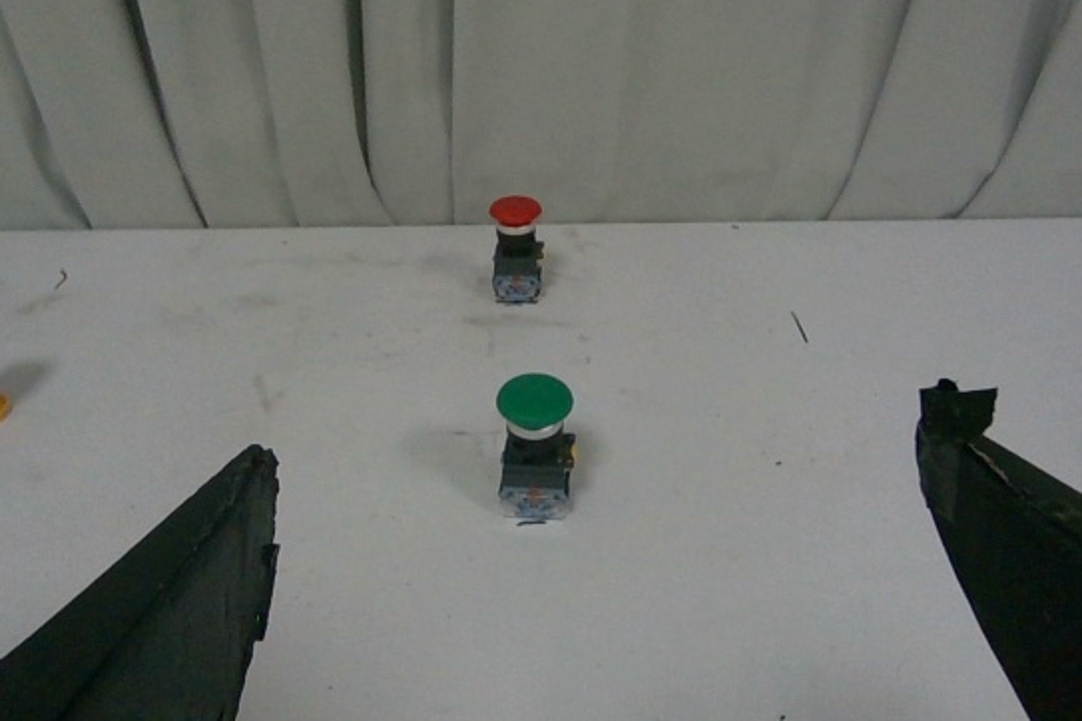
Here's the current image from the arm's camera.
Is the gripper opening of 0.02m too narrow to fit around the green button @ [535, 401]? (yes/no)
yes
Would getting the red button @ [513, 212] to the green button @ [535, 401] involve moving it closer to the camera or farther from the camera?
closer
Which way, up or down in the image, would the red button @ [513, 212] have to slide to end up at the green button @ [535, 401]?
down
